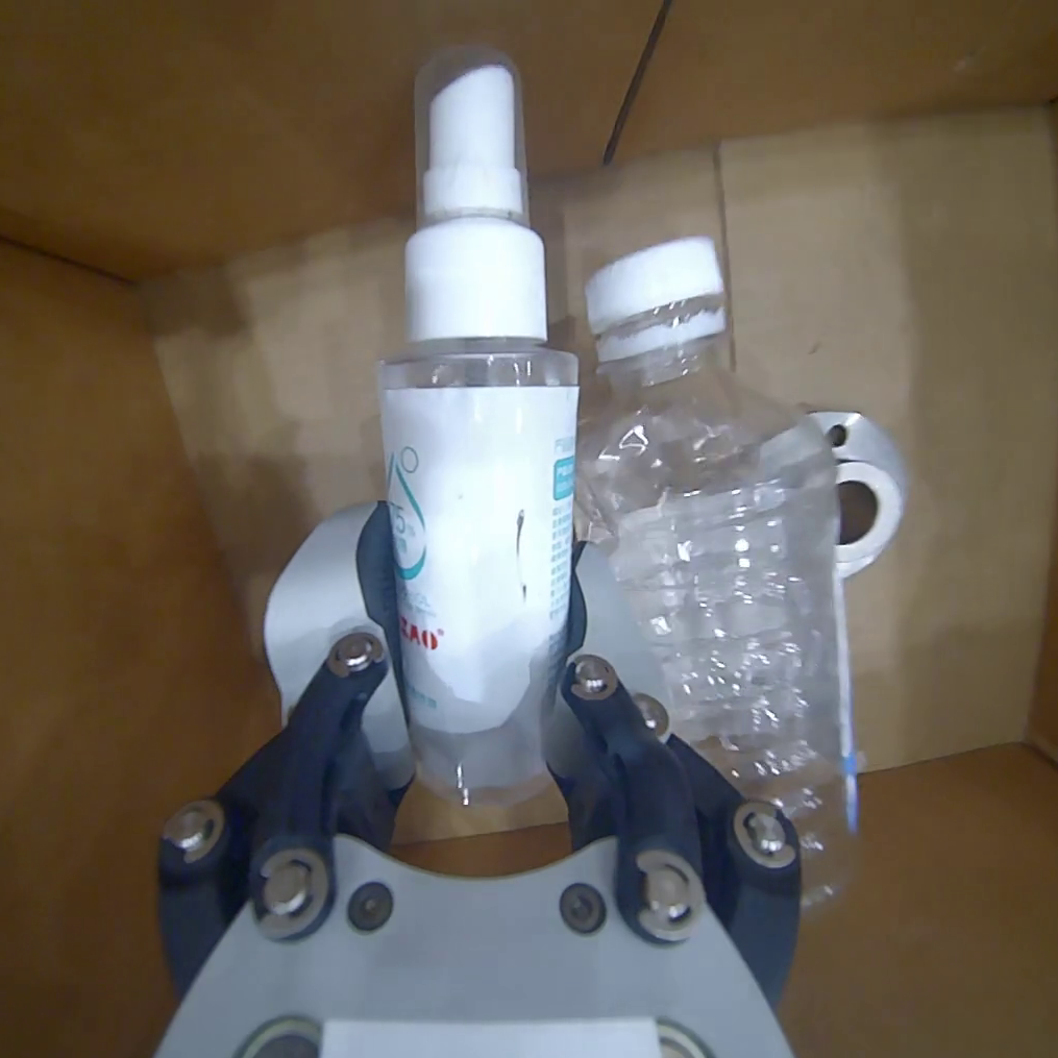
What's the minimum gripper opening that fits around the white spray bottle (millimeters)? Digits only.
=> 36
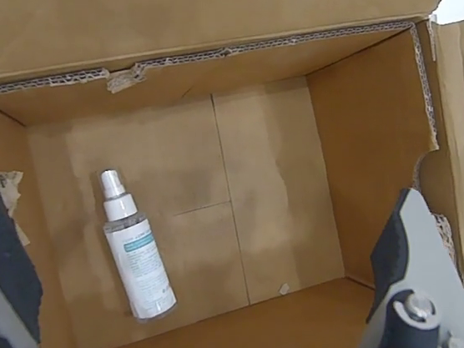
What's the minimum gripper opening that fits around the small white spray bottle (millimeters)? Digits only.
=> 38
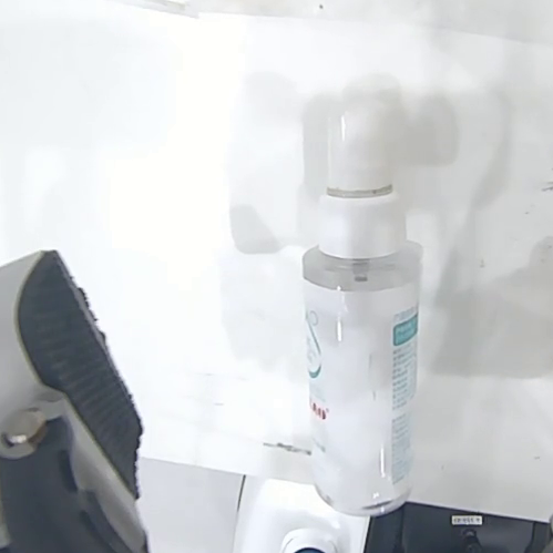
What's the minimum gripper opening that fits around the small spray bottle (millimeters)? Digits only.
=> 36
